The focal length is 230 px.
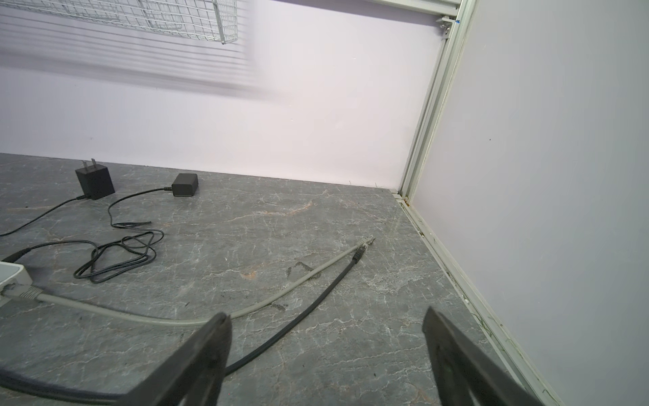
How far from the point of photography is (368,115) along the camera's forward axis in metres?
0.576

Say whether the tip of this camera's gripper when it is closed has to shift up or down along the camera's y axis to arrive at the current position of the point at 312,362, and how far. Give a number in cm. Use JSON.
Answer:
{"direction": "down", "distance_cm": 11.1}

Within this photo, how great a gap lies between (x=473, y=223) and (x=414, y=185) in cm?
21.4

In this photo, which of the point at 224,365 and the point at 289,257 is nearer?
the point at 224,365

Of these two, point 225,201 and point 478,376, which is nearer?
point 478,376

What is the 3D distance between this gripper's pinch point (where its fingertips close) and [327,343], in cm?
19.0

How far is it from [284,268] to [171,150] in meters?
0.434

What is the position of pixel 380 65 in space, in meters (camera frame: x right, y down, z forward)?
(0.121, -0.281, 0.529)

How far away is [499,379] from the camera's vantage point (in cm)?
6.2

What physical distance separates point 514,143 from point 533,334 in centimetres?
26.4

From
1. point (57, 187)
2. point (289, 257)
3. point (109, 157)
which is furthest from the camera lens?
point (109, 157)

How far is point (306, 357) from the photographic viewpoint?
0.238m

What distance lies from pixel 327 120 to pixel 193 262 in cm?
40.7

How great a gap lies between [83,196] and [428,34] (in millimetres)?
745

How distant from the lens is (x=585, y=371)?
261 mm

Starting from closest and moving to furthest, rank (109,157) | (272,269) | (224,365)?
(224,365) < (272,269) < (109,157)

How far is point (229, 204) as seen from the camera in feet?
1.485

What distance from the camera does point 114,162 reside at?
55.0 cm

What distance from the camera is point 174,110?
522mm

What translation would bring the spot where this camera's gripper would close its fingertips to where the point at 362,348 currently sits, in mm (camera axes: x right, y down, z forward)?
(39, 111, 160)

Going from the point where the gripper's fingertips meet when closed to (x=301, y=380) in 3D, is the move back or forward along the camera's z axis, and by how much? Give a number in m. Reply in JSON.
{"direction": "forward", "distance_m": 0.126}

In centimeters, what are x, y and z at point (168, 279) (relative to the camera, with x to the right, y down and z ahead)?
(-20.5, 10.2, 29.3)

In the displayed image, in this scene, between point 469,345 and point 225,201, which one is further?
point 225,201

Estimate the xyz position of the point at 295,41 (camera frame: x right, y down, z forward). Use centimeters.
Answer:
(-7.1, -30.9, 49.3)

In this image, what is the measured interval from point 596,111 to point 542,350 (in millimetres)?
291

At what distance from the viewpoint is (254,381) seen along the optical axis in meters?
0.214

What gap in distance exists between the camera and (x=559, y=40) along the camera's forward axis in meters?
0.313
